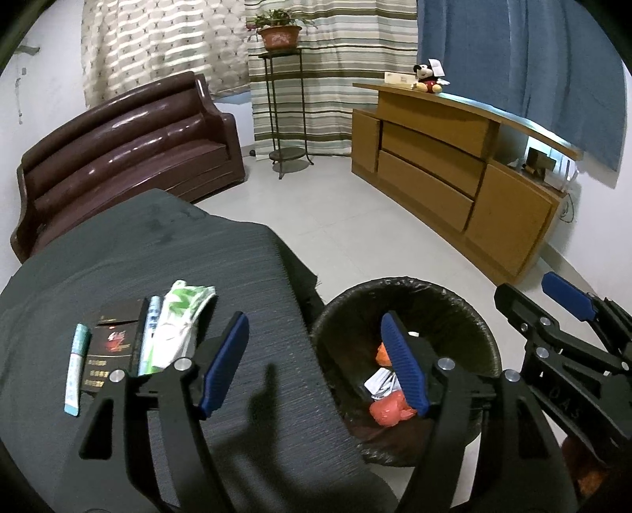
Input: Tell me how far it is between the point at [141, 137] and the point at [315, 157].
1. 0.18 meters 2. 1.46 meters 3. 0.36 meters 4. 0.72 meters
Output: 2. 1.46 meters
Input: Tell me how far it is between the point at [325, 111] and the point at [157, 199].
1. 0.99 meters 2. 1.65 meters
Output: 2. 1.65 meters
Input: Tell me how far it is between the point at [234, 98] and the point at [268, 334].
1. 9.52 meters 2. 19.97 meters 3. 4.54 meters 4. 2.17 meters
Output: 4. 2.17 meters
